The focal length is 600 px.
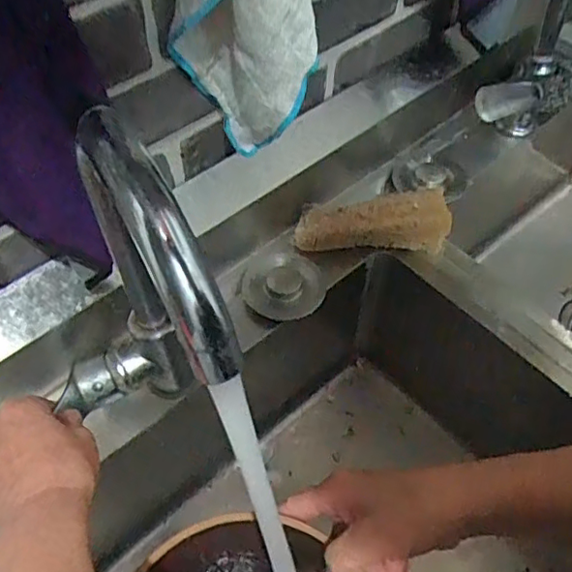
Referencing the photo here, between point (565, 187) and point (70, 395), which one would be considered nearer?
point (70, 395)

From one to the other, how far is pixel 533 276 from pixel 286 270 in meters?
0.57

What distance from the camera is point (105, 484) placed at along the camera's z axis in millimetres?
697

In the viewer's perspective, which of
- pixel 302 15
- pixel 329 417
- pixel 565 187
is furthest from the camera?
pixel 565 187

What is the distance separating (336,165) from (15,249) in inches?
16.51

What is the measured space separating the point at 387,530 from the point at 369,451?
1.374ft

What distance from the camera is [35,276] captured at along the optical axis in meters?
0.50

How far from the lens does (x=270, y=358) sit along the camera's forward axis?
0.80 meters

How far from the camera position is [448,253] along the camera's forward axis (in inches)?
25.62

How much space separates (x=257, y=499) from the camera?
31.0cm

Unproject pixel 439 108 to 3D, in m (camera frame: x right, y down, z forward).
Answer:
(0.192, -0.221, 0.752)

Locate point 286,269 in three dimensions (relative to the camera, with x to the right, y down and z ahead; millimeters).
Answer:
(0, -17, 621)

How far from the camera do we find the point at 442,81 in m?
0.74

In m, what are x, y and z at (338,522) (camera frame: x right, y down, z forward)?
(0.034, 0.155, 0.395)

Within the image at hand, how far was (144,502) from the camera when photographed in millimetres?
705

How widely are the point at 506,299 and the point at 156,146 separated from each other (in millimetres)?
389

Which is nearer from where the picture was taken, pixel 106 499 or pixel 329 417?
pixel 106 499

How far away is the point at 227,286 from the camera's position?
611 mm

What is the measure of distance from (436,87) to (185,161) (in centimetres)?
35.9

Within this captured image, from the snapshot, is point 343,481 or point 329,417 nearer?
point 343,481

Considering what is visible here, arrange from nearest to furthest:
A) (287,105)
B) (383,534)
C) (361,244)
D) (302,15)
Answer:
(383,534), (302,15), (287,105), (361,244)

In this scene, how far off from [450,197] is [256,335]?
11.84 inches

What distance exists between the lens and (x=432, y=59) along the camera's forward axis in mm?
727
